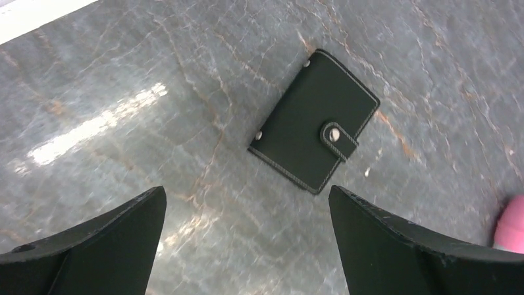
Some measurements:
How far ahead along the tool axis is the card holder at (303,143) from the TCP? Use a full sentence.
The gripper's remaining advance to be level with the card holder at (303,143) is 8.4 centimeters.
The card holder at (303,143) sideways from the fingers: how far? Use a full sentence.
For the fingers to line up with the card holder at (303,143), the hand should shift 4.7 centimeters to the right.
